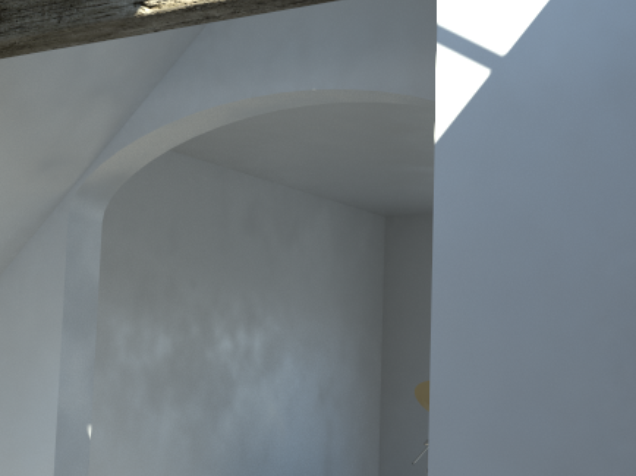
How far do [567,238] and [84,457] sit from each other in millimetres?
3608

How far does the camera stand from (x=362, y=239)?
1128 cm

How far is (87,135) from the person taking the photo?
6438 millimetres

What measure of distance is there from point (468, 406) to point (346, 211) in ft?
23.5

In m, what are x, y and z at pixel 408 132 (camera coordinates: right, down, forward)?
(0.57, -0.67, 8.28)

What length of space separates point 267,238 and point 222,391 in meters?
1.31

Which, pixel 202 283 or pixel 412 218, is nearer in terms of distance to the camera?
pixel 202 283

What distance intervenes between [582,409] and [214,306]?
585 centimetres

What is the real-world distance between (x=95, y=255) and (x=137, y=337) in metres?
1.91

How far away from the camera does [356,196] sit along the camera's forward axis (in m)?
10.7

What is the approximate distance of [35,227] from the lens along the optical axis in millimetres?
6743

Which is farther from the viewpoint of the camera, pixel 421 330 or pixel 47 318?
pixel 421 330

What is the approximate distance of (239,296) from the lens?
9.68 meters

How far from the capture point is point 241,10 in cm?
481

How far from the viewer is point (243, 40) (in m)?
6.22

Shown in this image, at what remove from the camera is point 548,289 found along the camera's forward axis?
3.87 m

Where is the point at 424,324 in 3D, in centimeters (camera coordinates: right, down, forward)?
(92, 75, 1129)

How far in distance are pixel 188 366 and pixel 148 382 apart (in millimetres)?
445

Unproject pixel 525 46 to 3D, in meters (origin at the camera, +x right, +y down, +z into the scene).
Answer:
(0.64, -0.59, 4.02)

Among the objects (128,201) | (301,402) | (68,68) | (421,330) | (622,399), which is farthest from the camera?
(421,330)

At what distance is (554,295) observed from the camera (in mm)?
3856

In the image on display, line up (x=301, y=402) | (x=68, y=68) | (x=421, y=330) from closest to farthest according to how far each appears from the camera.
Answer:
(x=68, y=68), (x=301, y=402), (x=421, y=330)

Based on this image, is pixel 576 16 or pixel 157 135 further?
pixel 157 135
